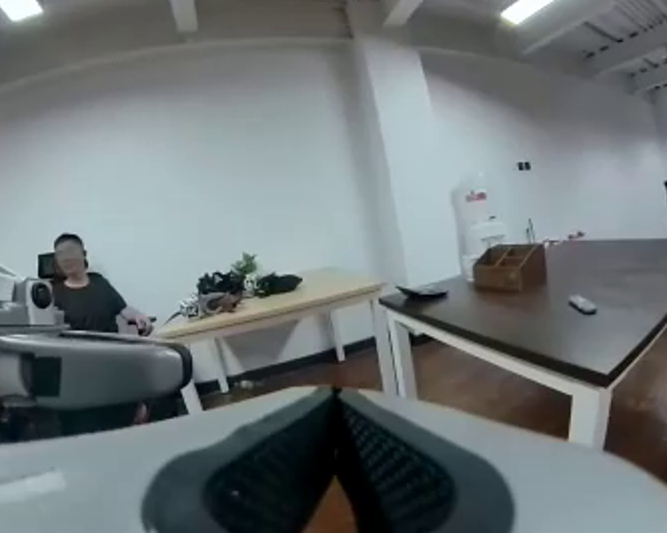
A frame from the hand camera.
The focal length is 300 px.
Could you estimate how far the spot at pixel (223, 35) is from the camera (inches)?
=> 72.5
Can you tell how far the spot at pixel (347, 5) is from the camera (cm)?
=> 201.4
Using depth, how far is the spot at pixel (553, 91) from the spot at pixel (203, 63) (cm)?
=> 402.6
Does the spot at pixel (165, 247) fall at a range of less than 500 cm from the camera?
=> yes
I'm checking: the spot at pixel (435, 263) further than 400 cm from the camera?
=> no
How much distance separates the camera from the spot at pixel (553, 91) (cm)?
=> 298.7
